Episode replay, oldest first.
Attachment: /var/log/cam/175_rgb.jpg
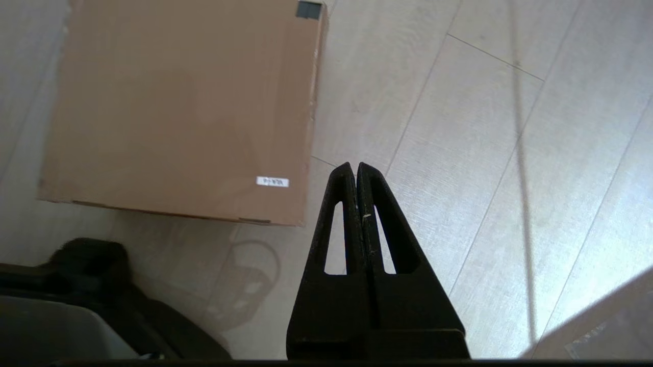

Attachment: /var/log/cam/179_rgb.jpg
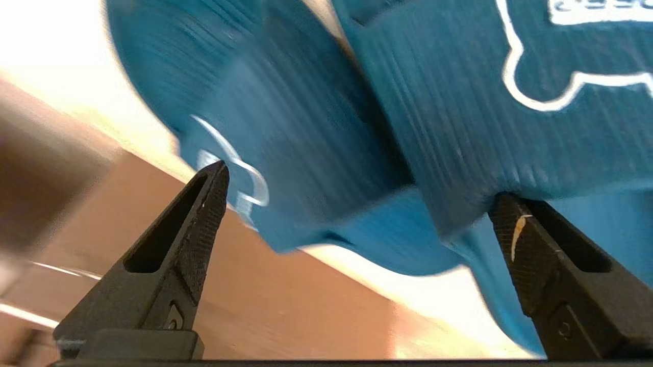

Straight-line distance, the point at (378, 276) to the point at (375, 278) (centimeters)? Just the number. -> 0.5
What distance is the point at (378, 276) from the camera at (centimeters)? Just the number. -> 34.9
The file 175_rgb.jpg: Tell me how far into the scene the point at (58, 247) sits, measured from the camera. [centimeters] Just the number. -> 54.5
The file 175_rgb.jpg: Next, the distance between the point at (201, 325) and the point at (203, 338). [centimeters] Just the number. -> 2.7
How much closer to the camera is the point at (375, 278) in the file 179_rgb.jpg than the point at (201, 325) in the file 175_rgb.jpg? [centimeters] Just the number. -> 22.7
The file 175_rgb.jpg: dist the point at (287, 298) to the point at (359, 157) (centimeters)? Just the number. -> 28.3
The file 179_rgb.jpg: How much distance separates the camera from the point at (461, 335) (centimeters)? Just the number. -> 41.8
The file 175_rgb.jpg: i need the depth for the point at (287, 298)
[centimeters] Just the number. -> 59.0
